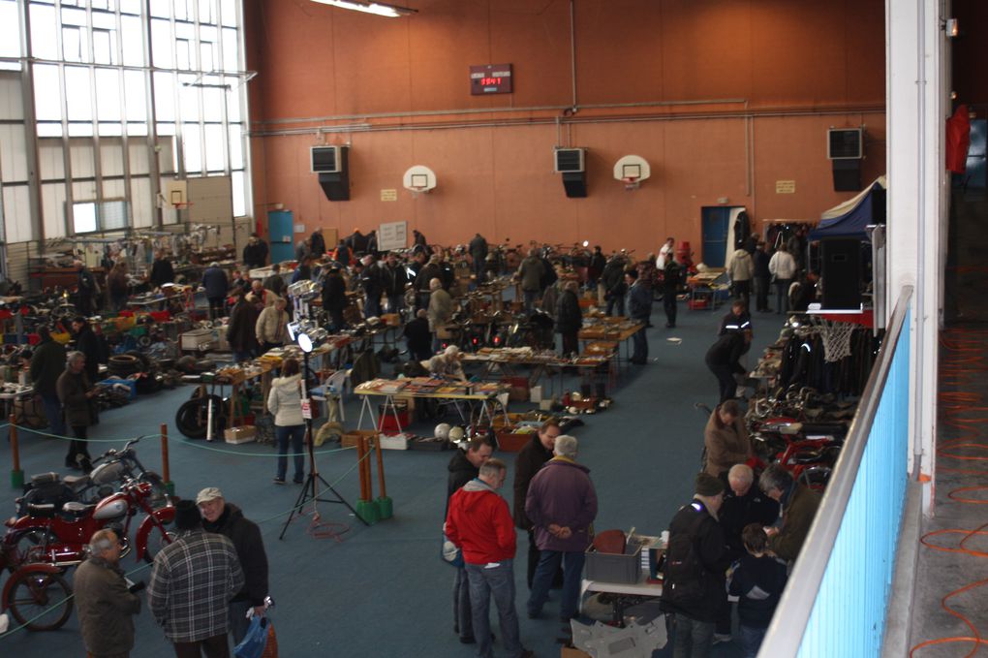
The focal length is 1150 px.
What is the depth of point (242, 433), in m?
12.75
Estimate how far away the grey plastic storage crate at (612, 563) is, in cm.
687.5
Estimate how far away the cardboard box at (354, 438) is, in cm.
1196.9
